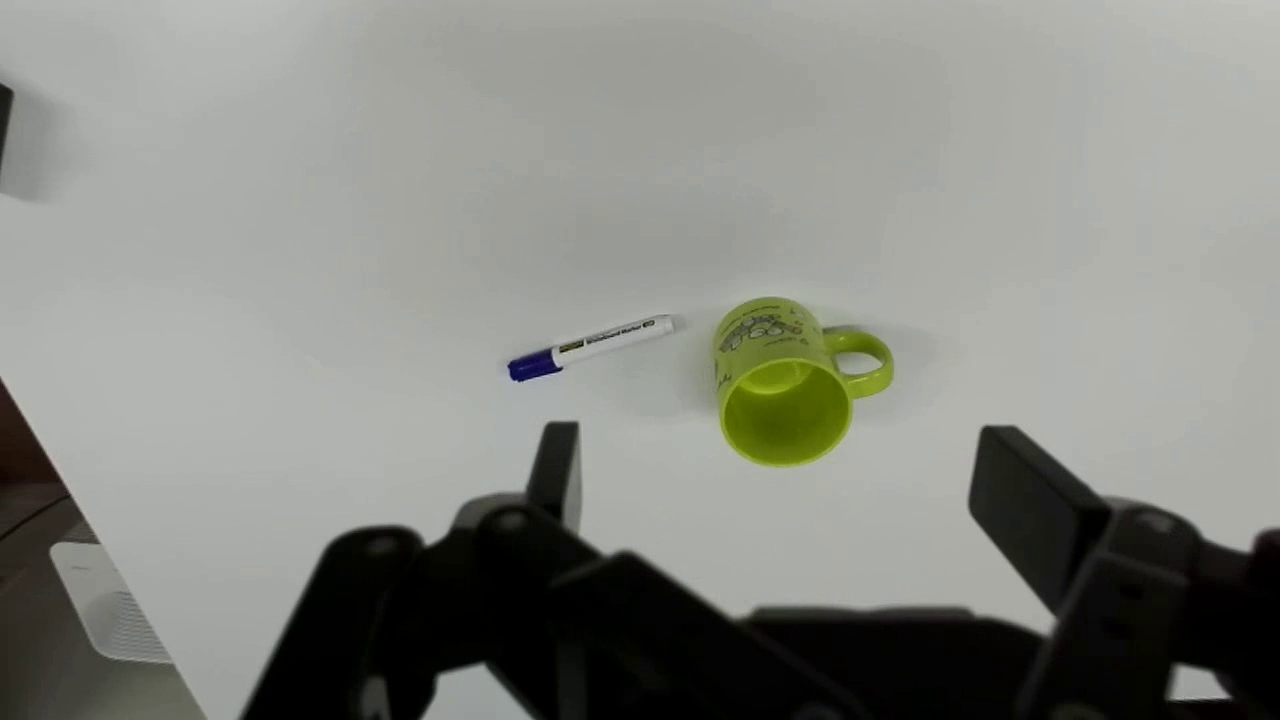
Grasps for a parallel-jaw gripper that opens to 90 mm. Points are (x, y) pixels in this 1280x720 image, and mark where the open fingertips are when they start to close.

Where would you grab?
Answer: [[583, 324], [600, 366]]

